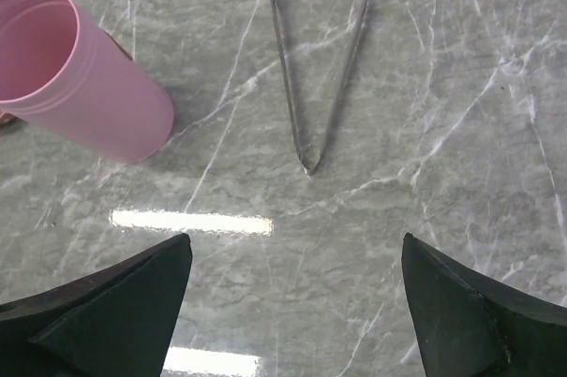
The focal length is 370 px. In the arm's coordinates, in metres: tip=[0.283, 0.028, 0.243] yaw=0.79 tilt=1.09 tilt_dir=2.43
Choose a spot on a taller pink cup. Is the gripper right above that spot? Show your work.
Taller pink cup: pixel (67, 79)
Spot straight below the gripper: (335, 265)
Offset right in the picture ≈ -0.198 m
Offset up in the picture ≈ 0.139 m
Picture right, in the arm's axes = (cos(yaw), sin(yaw)) = (cos(0.79), sin(0.79)) = (0.704, 0.710)
Picture up, in the arm's axes = (-sin(yaw), cos(yaw)) = (-0.710, 0.704)
Move = offset right * picture right + offset up * picture up = -0.198 * (0.704, 0.710) + 0.139 * (-0.710, 0.704) = (-0.238, -0.043) m
New position = tip + move = (0.283, 0.028) + (-0.238, -0.043) = (0.045, -0.015) m
Distance to move = sqrt((-0.238)^2 + (-0.043)^2) = 0.242 m
Lined up (within 0.02 m)? 0.242 >= 0.02, so no
